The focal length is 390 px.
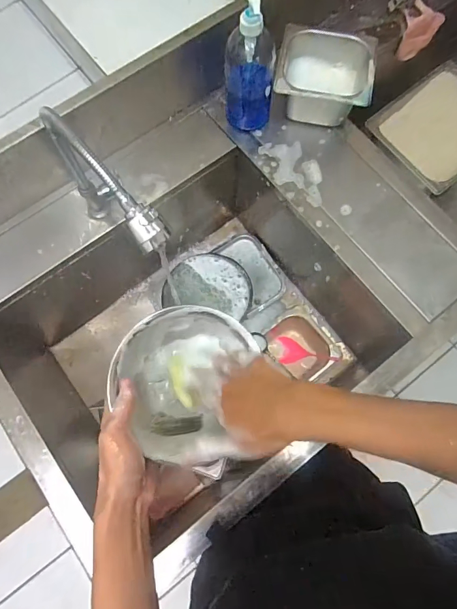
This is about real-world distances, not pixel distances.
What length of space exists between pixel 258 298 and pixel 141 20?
66.4cm

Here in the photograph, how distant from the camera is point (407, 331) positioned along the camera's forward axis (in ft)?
2.274

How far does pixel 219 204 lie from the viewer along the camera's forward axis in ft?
3.452

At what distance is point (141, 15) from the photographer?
79.4cm

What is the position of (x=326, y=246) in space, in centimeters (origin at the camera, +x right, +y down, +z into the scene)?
(19.2, -11.3, 75.3)

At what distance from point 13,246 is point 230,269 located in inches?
20.88

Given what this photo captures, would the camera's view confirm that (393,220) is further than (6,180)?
Yes

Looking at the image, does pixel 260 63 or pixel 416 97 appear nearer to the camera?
pixel 260 63

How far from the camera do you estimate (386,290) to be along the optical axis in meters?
0.705

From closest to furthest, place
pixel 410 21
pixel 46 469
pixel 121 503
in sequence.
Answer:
pixel 121 503
pixel 46 469
pixel 410 21

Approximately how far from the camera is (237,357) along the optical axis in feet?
1.533

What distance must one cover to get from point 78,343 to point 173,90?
2.137 ft

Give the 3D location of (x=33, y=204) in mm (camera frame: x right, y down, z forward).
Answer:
(-386, -198, 763)

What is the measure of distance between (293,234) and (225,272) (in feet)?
0.654

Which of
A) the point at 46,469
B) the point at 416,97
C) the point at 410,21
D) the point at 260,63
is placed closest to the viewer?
the point at 46,469

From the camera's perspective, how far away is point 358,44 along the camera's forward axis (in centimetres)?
76.5

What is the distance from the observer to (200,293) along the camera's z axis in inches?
38.27

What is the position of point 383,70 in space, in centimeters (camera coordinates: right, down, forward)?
(39.3, -59.4, 97.9)

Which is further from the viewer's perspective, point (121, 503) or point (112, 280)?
point (112, 280)

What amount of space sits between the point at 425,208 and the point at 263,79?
0.411 metres

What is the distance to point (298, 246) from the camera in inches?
35.65

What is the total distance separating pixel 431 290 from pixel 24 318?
959 mm

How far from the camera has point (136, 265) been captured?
102.1 cm
